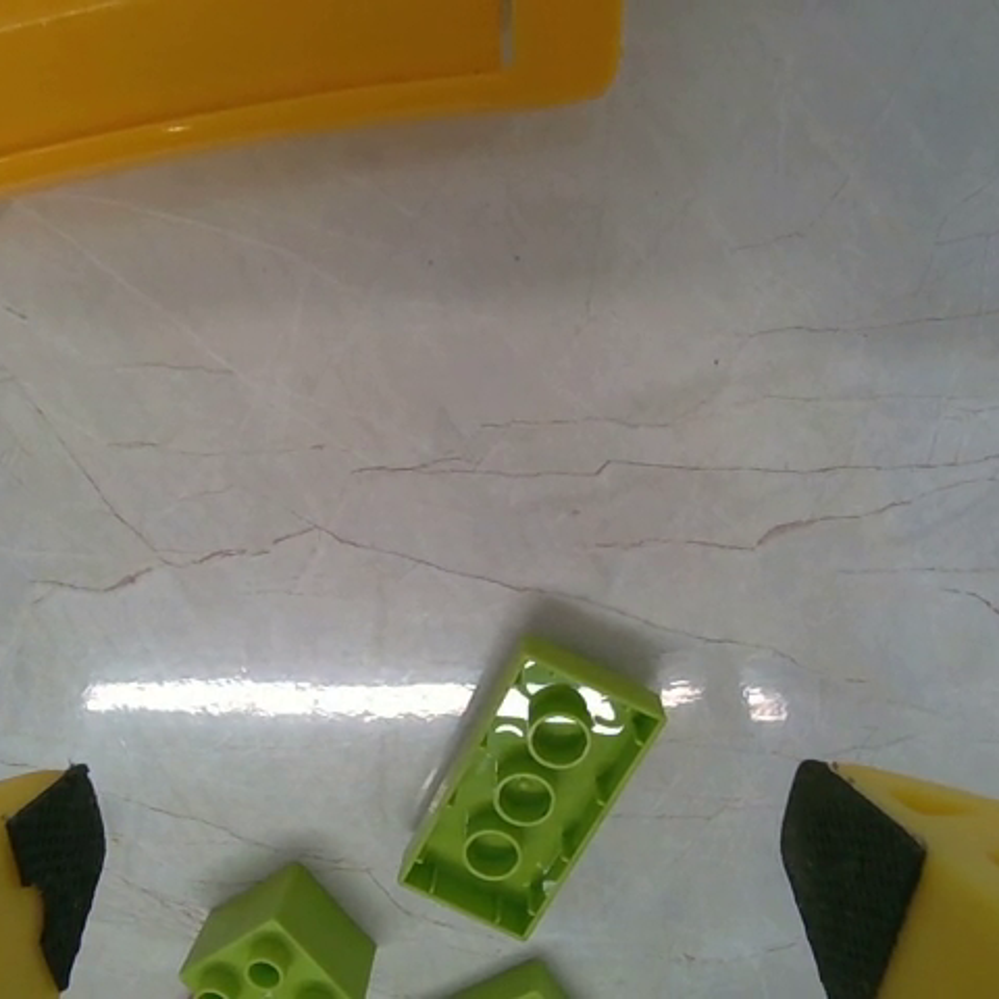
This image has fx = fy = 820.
What's the depth to the small green brick (inches)? 7.1 inches
For alignment with the small green brick, is a rightward move of the end effector required? no
